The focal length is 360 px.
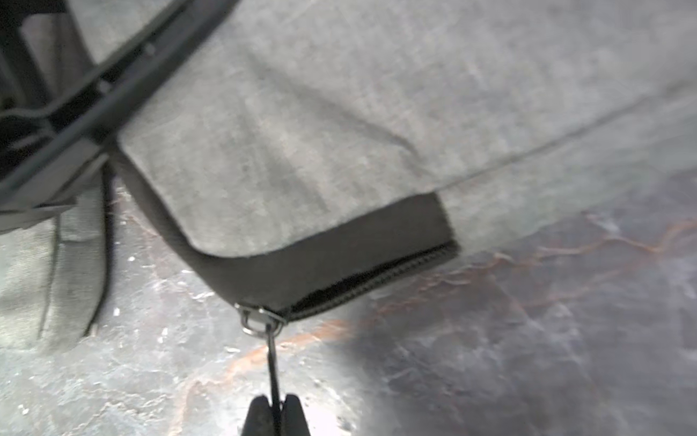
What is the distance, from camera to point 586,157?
102 mm

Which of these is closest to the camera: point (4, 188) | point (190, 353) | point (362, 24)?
point (4, 188)

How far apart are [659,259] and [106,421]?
0.703 ft

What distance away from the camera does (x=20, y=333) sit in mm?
133

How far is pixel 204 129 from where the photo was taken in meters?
0.101

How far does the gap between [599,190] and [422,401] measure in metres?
0.073

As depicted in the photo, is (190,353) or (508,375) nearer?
(508,375)

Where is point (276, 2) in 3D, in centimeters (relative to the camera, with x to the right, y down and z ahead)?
(-2.0, -5.5, 9.7)

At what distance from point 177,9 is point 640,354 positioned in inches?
5.62

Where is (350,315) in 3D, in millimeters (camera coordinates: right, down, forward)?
(0, 31, 124)

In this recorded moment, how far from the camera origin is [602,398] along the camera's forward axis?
0.105 m

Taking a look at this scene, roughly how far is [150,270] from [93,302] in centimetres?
3.1

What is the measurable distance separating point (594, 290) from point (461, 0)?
0.077 metres

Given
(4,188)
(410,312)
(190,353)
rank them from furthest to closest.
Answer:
(190,353)
(410,312)
(4,188)

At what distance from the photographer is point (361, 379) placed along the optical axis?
0.400 feet

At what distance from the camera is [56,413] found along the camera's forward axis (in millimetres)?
166

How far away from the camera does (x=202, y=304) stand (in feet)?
0.470

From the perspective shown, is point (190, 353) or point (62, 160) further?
point (190, 353)

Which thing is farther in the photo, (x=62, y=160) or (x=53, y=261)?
(x=53, y=261)

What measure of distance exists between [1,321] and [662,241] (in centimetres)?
23.5

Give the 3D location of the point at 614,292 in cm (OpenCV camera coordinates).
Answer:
(6.6, 1.8, 10.6)

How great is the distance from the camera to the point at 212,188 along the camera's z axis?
0.105m

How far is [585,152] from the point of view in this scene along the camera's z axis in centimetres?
10.2
